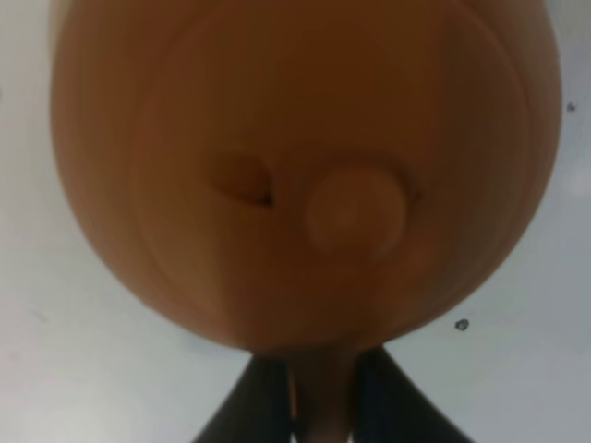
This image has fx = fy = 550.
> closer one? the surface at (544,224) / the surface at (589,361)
The surface at (544,224) is nearer.
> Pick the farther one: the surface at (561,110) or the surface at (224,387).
The farther one is the surface at (224,387).
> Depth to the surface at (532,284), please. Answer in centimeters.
Around 18 centimeters.
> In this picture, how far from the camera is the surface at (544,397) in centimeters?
The camera is 21 centimeters from the surface at (544,397).
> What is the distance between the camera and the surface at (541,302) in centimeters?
19 centimeters, roughly.
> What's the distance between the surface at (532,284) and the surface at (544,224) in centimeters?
roughly 2 centimeters
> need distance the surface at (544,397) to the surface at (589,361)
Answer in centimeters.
It comes to 2 centimeters.
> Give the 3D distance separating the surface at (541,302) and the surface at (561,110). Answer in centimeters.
About 7 centimeters apart.
